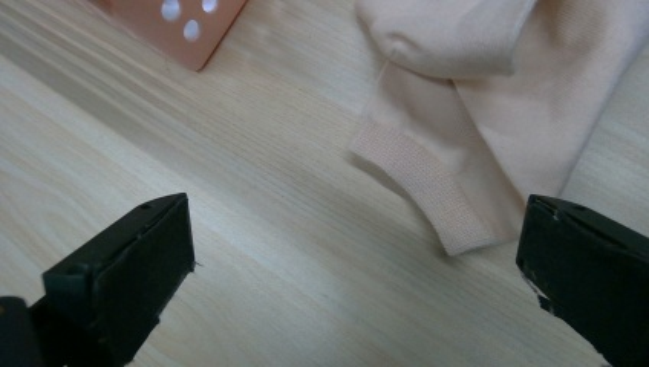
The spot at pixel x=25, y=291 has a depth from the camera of 17.7 centimetres.
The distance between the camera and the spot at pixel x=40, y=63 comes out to 19.1 centimetres.
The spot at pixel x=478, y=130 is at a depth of 14.2 centimetres.
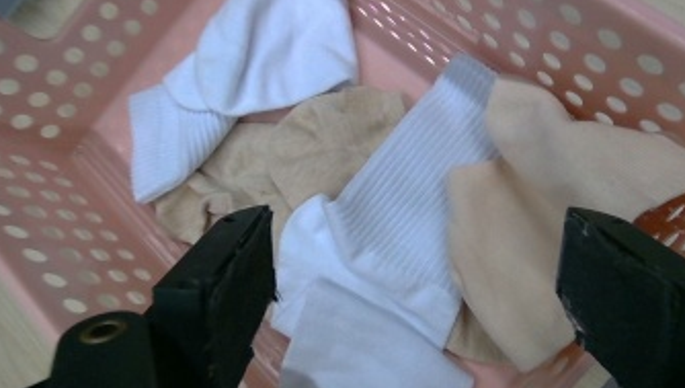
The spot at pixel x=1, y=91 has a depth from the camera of 23.3 centimetres.
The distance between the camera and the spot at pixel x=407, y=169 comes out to 19.9 centimetres.
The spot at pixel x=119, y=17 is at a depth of 25.0 centimetres.
